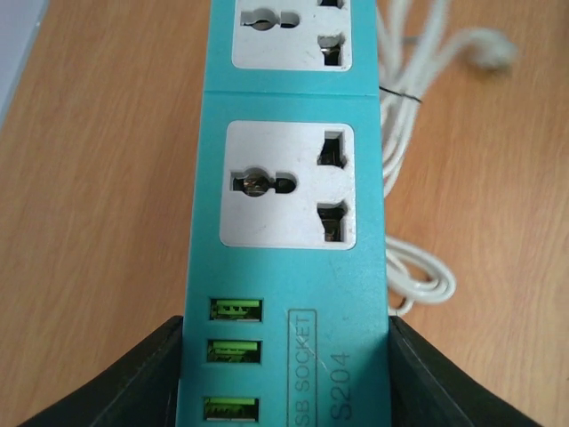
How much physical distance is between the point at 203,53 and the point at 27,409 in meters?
0.455

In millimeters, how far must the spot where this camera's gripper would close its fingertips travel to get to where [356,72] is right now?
75

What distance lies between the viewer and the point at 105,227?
16.03 inches

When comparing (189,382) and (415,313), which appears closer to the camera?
(189,382)

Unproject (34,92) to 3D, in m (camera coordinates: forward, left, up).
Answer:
(0.478, 0.343, 0.163)

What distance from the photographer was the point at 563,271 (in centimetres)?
29.2

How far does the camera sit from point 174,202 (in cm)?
39.1

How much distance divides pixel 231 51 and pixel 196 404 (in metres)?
0.090

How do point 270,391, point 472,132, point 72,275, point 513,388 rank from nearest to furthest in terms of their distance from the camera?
point 270,391
point 513,388
point 472,132
point 72,275

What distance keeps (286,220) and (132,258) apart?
0.352 m

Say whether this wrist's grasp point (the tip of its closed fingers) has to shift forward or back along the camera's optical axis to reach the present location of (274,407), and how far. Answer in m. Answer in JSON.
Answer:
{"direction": "back", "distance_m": 0.018}

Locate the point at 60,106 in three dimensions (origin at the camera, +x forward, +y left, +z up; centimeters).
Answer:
(46.1, 29.5, 14.0)

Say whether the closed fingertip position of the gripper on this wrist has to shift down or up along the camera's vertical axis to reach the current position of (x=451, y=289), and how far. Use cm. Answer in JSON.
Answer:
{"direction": "down", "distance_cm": 3.5}

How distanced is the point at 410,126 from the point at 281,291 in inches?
12.04

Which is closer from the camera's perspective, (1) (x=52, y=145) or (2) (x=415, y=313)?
(2) (x=415, y=313)

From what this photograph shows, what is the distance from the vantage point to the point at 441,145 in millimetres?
334

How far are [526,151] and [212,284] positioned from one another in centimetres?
34.2

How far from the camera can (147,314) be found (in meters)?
0.374

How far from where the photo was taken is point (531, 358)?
0.286 m

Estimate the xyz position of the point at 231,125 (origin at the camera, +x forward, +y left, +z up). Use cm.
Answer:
(9.2, 1.3, 2.2)

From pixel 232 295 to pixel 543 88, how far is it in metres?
0.376

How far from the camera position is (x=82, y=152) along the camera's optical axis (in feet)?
1.432

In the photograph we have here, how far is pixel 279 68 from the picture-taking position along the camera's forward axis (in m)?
0.095

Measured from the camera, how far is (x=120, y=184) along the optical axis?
1.356 feet

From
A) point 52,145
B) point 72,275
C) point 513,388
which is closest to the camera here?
point 513,388

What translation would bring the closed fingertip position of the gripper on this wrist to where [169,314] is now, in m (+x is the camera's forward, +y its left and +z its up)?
(0.272, 0.120, -0.076)

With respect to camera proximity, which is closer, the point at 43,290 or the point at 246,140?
the point at 246,140
